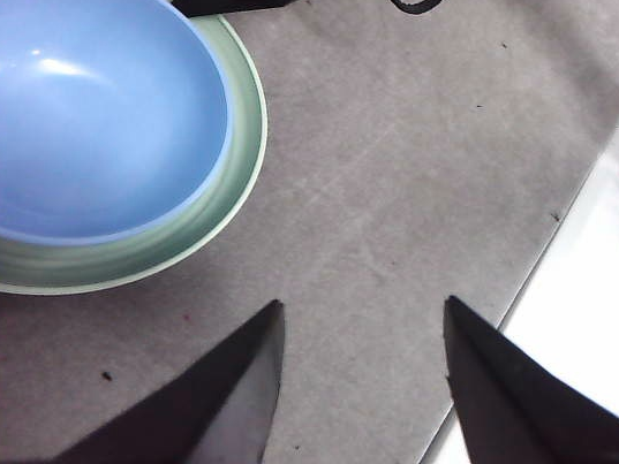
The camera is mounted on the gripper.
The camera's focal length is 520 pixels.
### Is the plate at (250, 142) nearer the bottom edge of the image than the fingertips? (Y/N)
N

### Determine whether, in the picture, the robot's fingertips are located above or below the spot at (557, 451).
above

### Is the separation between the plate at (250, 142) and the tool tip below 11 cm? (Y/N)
N

